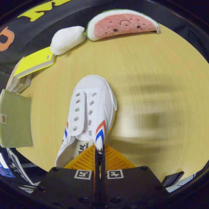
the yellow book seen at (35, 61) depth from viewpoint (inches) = 12.9
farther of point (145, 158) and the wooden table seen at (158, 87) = wooden table seen at (158, 87)
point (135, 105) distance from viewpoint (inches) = 7.7
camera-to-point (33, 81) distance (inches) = 15.7
